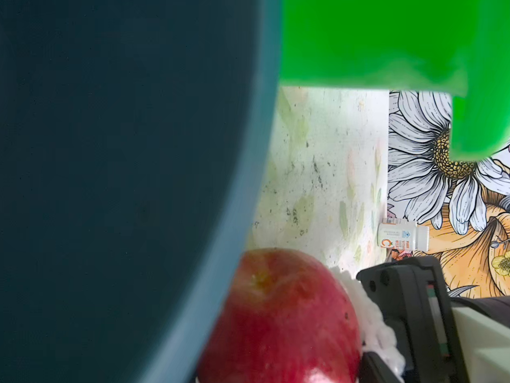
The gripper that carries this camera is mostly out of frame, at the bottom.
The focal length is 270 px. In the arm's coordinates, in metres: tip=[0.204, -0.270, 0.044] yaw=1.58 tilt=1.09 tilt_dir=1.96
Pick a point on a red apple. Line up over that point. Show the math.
Red apple: pixel (279, 346)
Going straight down, the gripper lands at: (281, 369)
Error right in the picture ≈ -0.008 m
Error up in the picture ≈ 0.014 m
Picture right, in the arm's axes = (cos(yaw), sin(yaw)) = (cos(1.58), sin(1.58)) = (-0.009, 1.000)
Picture up, in the arm's axes = (-sin(yaw), cos(yaw)) = (-1.000, -0.009)
Move = error right × picture right + error up × picture up = -0.008 × (-0.009, 1.000) + 0.014 × (-1.000, -0.009) = (-0.014, -0.008) m
New position = tip + move = (0.204, -0.270) + (-0.014, -0.008) = (0.190, -0.278) m
Distance to move = √((-0.014)² + (-0.008)²) = 0.016 m
Already lined up (within 0.02 m)? 0.016 < 0.02, so yes
